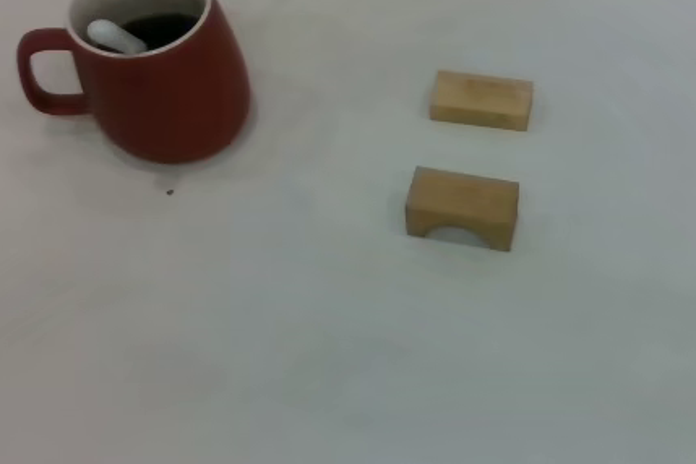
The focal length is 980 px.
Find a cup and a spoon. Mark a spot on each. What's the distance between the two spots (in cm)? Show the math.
Cup: pixel (159, 83), depth ≈ 53.8 cm
Spoon: pixel (116, 38), depth ≈ 55.3 cm
Difference across the image ≈ 4.1 cm
Depth difference = 55.3 − 53.8 = 1.5 cm
Distance = √(difference across the image² + depth difference²) = √(4.1² + 1.5²) = 4.4 cm
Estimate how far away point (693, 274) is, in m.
0.557
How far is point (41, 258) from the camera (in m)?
0.558
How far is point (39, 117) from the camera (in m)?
0.609
